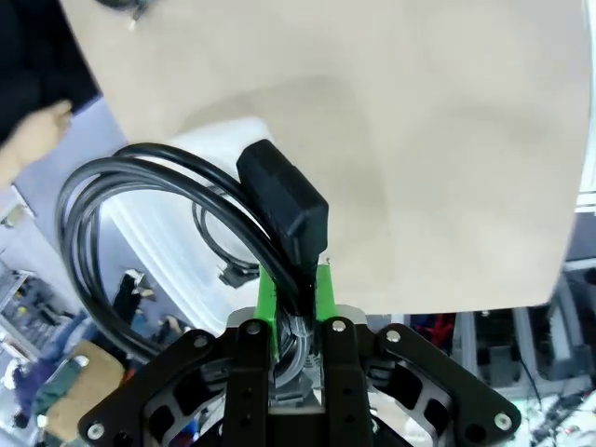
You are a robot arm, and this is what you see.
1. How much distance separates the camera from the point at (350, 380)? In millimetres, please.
87 millimetres from the camera.
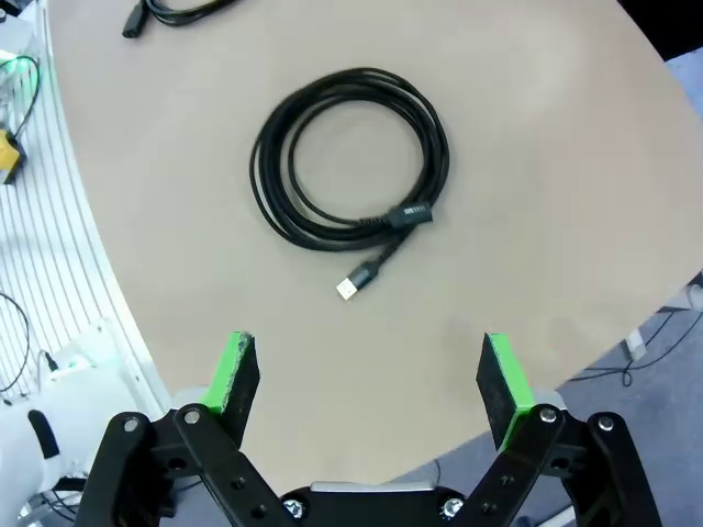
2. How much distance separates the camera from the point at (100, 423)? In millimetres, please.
416 millimetres from the camera.
